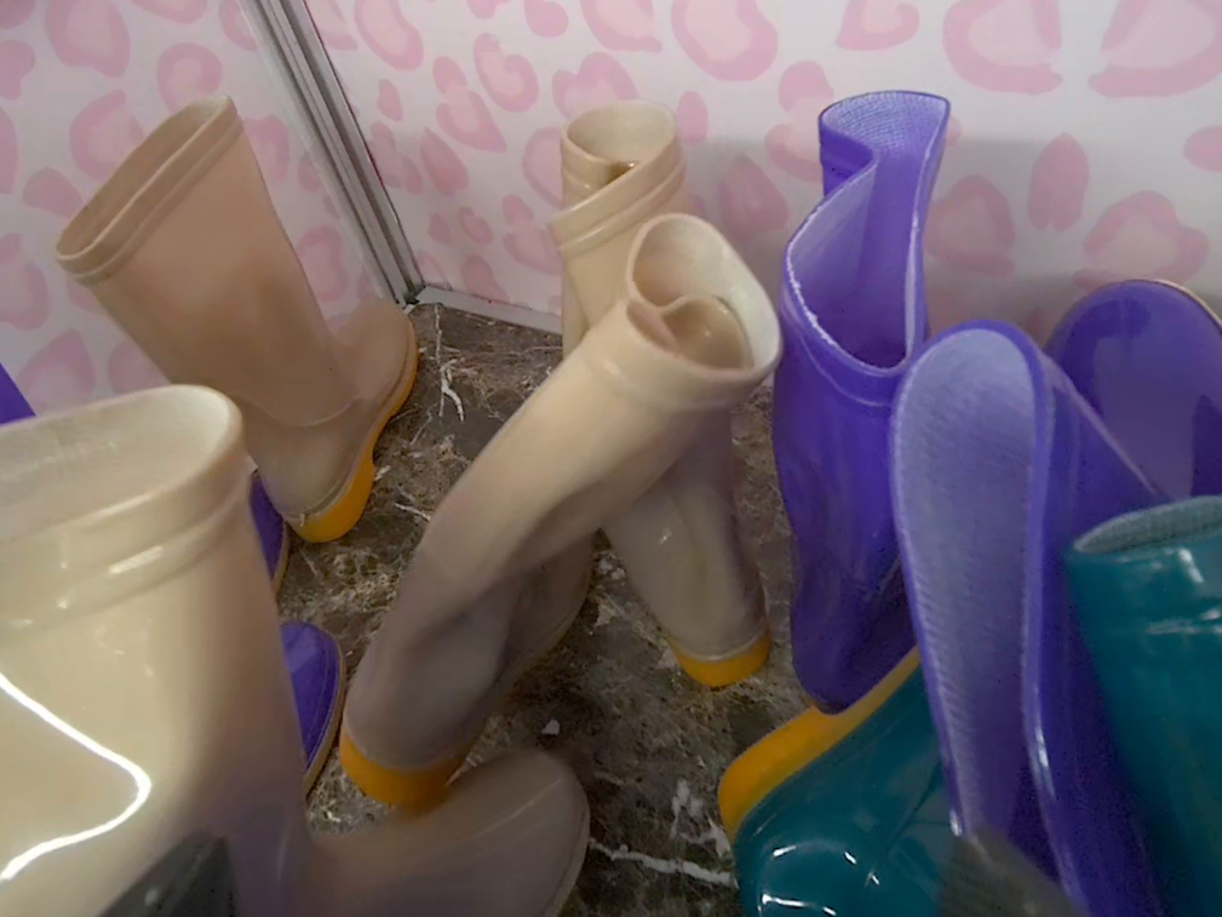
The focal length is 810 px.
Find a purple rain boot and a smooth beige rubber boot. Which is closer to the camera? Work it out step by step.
Purple rain boot: at (852, 258), depth ≈ 26.9 cm
Smooth beige rubber boot: at (182, 252), depth ≈ 46.5 cm
Depths: 26.9 < 46.5
Closer: purple rain boot
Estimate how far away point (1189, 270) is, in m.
0.441
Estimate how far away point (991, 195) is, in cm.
47.6
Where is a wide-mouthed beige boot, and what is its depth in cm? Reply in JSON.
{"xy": [675, 354], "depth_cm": 27.3}
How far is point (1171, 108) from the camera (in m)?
0.398
